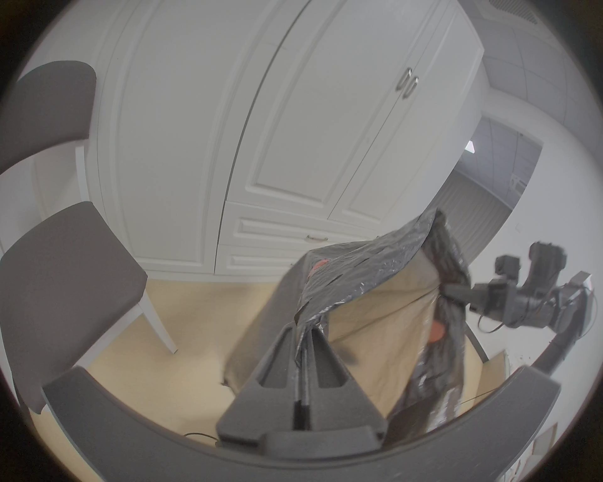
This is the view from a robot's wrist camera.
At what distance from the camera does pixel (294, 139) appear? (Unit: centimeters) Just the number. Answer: 41
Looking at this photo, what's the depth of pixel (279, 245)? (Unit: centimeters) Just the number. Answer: 67
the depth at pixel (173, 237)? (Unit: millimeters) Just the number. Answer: 469
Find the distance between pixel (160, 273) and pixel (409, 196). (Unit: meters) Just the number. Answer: 1.26
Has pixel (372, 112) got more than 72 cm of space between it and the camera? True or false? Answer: false
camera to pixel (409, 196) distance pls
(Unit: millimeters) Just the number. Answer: 756
